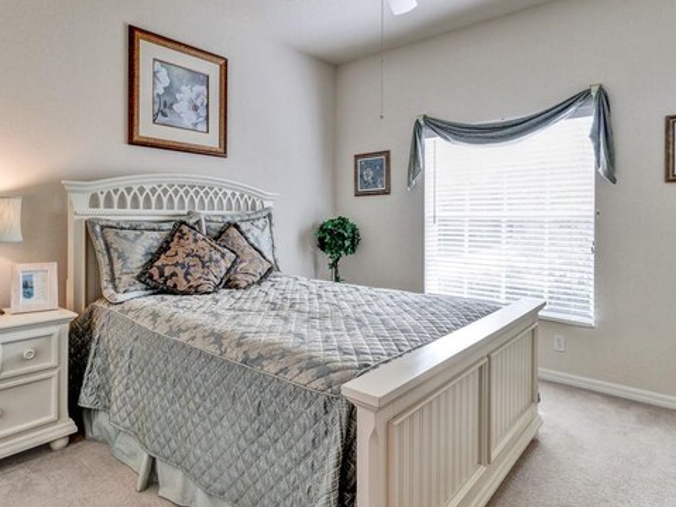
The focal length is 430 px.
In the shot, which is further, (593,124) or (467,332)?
(593,124)

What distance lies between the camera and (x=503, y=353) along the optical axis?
204 centimetres

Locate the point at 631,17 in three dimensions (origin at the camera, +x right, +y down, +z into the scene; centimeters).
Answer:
(198, -160, 296)

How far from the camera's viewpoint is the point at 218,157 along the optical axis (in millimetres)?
3519

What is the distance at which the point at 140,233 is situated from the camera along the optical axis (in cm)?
263

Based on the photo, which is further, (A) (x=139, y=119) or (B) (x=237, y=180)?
(B) (x=237, y=180)

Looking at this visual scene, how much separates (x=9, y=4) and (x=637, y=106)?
13.1 feet

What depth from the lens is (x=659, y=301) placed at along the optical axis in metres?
2.98

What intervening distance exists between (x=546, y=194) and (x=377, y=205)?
5.09 feet

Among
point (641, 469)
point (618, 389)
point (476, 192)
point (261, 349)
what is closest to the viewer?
point (261, 349)

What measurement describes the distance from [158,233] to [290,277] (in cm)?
98

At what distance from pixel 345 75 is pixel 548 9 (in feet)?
6.45

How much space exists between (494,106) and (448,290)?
1606 millimetres

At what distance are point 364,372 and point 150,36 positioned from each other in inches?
113

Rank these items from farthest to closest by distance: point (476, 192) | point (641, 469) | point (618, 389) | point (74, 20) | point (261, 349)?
1. point (476, 192)
2. point (618, 389)
3. point (74, 20)
4. point (641, 469)
5. point (261, 349)

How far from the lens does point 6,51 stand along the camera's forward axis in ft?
7.75

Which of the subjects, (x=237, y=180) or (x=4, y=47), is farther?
(x=237, y=180)

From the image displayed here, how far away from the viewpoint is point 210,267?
2.67m

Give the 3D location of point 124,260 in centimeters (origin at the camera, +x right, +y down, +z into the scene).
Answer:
(-126, 4, 250)

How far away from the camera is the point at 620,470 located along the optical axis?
2.20m

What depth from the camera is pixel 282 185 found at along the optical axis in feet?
13.5

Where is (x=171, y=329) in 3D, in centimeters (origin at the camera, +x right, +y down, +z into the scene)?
(-75, 34, 192)

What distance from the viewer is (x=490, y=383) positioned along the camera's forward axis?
74.3 inches
